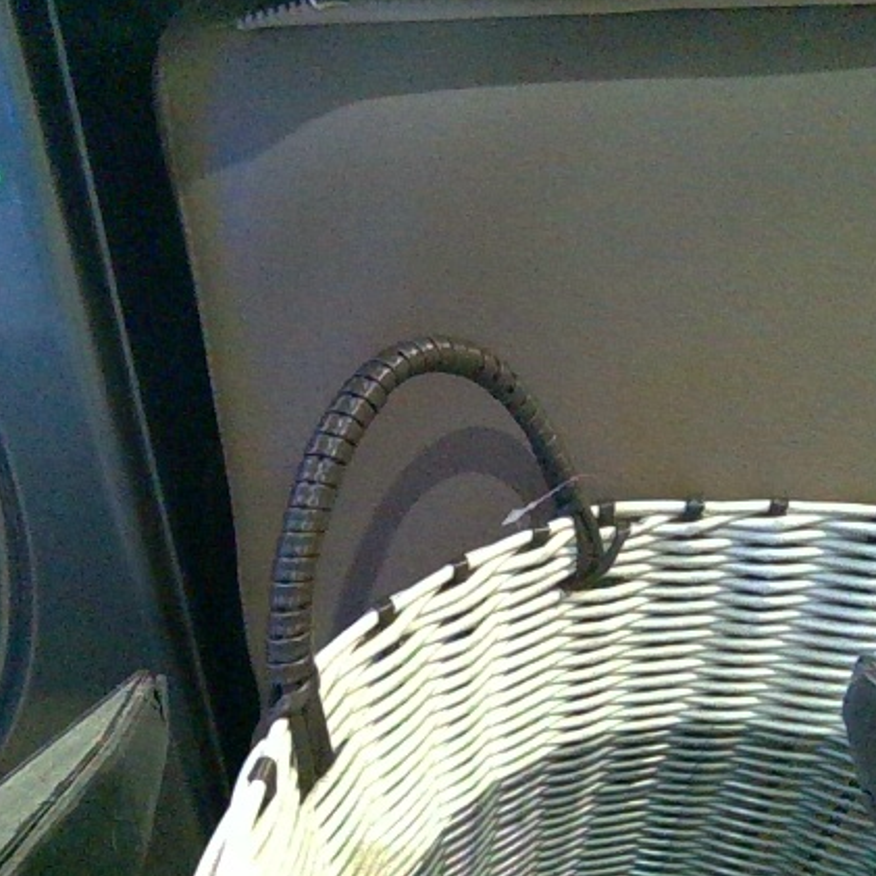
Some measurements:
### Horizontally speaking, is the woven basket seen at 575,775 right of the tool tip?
yes

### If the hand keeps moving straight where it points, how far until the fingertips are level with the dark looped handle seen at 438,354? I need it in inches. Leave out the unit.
6.3

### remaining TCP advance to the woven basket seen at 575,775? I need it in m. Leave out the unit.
0.181

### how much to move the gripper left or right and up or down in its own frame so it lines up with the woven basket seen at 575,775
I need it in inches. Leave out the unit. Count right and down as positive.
[2.4, 8.7]

